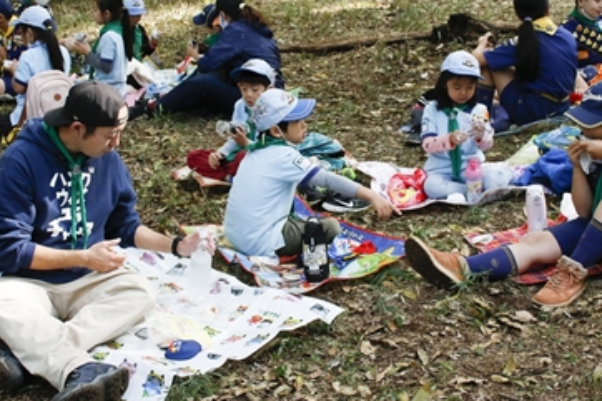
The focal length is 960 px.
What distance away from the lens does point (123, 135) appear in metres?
8.17

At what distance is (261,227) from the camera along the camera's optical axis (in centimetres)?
543

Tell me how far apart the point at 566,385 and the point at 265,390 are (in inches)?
51.3

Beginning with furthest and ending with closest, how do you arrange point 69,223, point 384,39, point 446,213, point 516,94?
point 384,39
point 516,94
point 446,213
point 69,223

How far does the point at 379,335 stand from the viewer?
4.69 m

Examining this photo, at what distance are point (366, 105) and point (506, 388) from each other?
467 centimetres

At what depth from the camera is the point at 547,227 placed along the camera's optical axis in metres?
5.42

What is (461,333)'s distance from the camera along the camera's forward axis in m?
4.65

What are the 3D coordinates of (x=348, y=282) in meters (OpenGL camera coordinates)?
(0.26, -0.44, -5.22)

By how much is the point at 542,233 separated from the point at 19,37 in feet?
18.8

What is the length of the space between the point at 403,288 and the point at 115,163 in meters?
1.65

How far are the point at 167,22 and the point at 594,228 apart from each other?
8437 millimetres

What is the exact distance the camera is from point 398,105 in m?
8.44

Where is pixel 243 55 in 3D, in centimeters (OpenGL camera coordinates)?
(-49, 125, -824)

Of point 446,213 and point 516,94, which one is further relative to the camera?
point 516,94

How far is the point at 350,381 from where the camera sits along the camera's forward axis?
433 centimetres

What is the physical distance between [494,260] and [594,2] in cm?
341

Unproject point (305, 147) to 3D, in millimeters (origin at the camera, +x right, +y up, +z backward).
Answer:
(30, 384, -6935)

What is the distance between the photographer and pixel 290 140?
549 centimetres

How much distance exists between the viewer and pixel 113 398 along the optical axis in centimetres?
412

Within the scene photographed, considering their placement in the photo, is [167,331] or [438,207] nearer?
[167,331]

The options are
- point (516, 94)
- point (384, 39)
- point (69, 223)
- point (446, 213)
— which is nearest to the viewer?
point (69, 223)

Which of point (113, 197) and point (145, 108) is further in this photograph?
point (145, 108)
